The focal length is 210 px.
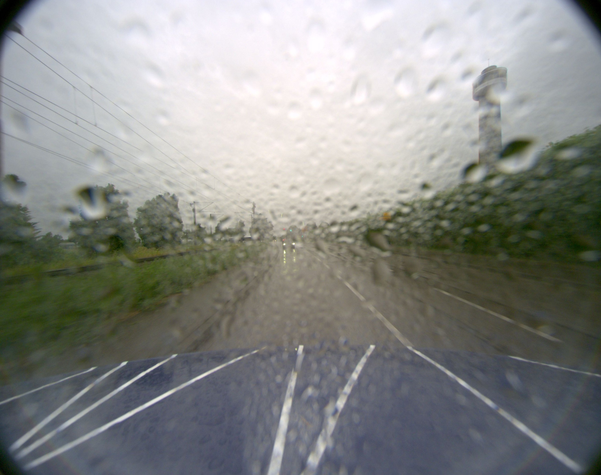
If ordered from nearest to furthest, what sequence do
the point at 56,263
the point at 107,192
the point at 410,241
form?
the point at 56,263 → the point at 410,241 → the point at 107,192

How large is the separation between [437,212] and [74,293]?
672 inches

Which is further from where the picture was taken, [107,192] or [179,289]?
[107,192]

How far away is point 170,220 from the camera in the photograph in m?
32.5

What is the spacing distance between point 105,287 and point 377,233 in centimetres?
2492

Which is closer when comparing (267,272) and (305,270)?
(267,272)

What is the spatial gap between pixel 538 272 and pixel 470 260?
3454mm

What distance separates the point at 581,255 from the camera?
7.00 metres

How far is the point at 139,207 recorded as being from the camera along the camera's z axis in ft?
109

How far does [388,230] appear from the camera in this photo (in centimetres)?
2234

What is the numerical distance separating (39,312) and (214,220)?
47.3 m

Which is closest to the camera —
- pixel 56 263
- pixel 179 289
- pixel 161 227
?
pixel 179 289

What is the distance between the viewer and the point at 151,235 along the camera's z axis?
31.0 m

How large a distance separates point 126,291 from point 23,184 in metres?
19.3

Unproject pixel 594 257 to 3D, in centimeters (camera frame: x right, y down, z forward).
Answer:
(911, 55, 656)

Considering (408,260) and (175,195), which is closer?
(408,260)

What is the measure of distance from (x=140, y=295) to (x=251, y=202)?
26.4 m

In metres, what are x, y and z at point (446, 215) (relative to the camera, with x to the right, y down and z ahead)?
(8.82, -1.47, 12.84)

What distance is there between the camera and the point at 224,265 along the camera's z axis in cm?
946

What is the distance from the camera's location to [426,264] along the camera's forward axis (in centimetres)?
1086

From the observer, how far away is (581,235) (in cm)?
675

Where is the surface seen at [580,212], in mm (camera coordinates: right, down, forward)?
(8771, -868, 6640)

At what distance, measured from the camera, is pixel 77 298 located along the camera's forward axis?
3473mm
